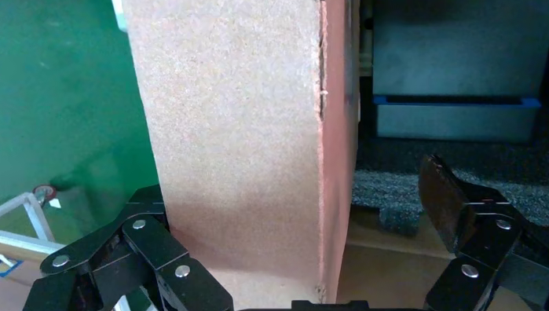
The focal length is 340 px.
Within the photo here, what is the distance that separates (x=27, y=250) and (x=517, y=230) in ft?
4.362

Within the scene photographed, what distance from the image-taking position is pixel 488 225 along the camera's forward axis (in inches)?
4.12

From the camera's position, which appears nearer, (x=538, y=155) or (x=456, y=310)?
(x=456, y=310)

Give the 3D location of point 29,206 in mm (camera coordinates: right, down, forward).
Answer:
(-989, 208, 1401)

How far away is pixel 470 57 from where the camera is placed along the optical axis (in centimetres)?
33.0

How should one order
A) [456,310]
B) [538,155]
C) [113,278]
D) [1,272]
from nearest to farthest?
[456,310], [113,278], [538,155], [1,272]

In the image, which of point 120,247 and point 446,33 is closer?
point 120,247

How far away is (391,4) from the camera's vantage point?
1.072 ft

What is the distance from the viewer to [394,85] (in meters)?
0.365

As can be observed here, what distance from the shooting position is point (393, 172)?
0.321 meters

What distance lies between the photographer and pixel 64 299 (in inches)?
3.26

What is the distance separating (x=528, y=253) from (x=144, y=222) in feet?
0.387

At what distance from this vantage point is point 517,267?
0.319ft

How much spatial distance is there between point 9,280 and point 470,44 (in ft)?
4.171

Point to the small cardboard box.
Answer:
(240, 111)

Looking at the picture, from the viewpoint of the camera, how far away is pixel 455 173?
0.308m

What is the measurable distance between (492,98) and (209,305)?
36.7 centimetres

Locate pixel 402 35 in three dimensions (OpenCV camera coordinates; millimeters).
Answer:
(130, -121, 338)
